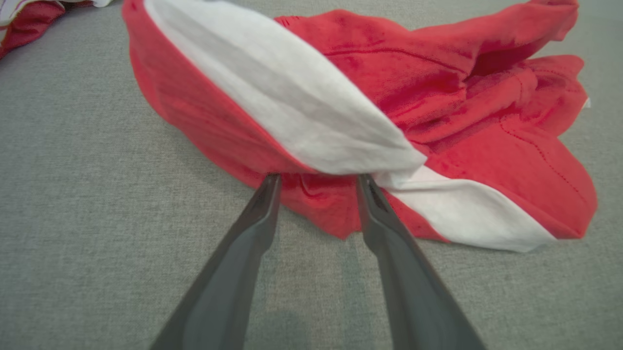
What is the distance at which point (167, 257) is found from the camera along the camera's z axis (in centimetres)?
11.8

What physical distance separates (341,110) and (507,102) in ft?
0.365

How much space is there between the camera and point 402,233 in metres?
0.076

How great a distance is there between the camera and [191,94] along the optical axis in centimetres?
8.9

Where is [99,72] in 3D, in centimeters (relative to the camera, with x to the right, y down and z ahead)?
(-15.8, -7.0, 16.7)

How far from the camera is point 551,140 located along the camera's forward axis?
0.428 feet

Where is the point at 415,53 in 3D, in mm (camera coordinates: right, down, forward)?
(46, -50, 104)

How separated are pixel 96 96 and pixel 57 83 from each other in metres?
0.038

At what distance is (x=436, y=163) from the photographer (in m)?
0.130

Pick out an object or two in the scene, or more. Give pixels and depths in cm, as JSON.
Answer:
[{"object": "garment", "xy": [438, 97], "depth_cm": 11.8}]

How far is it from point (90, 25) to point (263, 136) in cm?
23.4

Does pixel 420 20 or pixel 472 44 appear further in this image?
pixel 420 20

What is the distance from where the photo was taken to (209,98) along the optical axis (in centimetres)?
8.7

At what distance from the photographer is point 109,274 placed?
112mm

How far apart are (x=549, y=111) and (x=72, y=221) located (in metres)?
0.284

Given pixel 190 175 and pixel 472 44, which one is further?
pixel 190 175

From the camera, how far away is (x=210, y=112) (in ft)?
0.303

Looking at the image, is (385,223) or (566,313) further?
(566,313)
